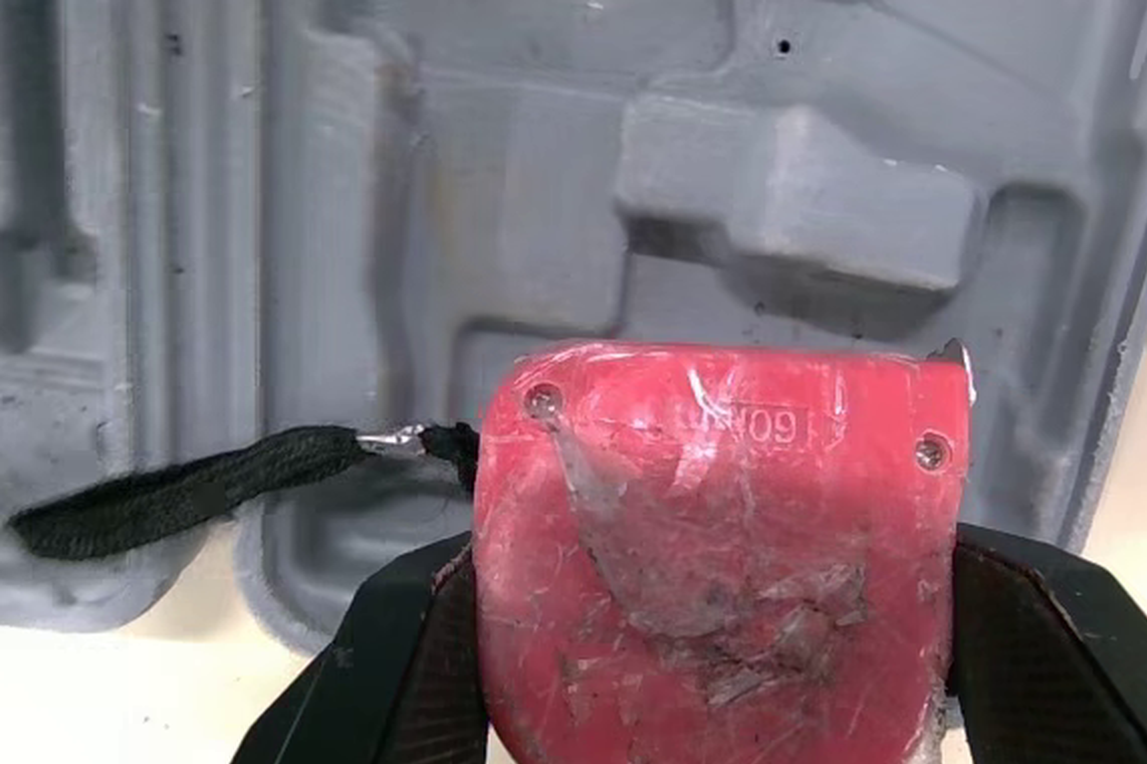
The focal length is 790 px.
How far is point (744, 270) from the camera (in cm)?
11.2
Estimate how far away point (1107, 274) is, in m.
0.107
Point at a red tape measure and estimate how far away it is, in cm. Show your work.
Position in the image: (724, 584)
Endpoints: (476, 594), (950, 599)
Apparent span = √((950 − 476)² + (599 − 594)²) = 474 px
Real span ≈ 5.3 cm
Distance from the camera = focal length × real span ÷ apparent span = 790 × 5.3 ÷ 474 = 8.8 cm
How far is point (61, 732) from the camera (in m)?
0.138
